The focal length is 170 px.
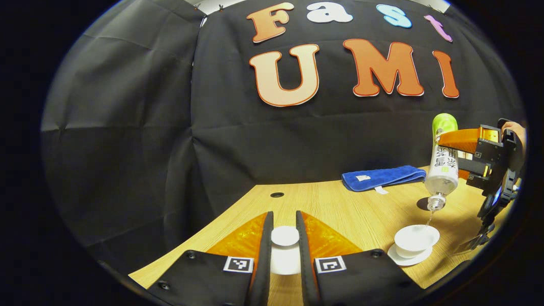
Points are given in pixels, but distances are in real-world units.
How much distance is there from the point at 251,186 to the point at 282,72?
0.65 meters

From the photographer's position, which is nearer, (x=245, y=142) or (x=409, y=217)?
(x=409, y=217)

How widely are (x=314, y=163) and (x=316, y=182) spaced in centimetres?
11.1

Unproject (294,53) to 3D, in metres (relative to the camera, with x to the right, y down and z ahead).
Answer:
(0.098, -0.515, 0.606)

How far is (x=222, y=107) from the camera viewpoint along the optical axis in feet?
2.45

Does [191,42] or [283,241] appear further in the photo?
[191,42]

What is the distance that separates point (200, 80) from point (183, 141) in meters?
0.36

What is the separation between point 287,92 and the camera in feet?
2.20

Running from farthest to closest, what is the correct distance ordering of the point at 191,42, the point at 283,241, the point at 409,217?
the point at 191,42
the point at 409,217
the point at 283,241

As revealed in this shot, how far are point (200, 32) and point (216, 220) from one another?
42.98 inches

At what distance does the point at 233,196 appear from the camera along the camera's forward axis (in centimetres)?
81.6

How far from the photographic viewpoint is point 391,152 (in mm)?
594

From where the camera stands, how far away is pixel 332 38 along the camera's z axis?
530mm

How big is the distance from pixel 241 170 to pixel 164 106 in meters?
0.50

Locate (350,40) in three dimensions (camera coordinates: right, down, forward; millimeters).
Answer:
(346, -573, 500)

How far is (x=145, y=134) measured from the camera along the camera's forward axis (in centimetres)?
44.2

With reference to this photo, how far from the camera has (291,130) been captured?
0.71 m

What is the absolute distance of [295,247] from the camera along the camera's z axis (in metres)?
0.10

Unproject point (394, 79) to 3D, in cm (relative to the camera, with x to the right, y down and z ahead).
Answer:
(52.9, -35.8, 48.5)

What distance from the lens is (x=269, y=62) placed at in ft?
2.13

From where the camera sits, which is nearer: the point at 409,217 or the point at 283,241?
the point at 283,241

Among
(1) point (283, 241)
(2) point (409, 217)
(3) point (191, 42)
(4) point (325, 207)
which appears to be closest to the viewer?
(1) point (283, 241)

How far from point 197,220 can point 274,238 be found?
70.6 centimetres
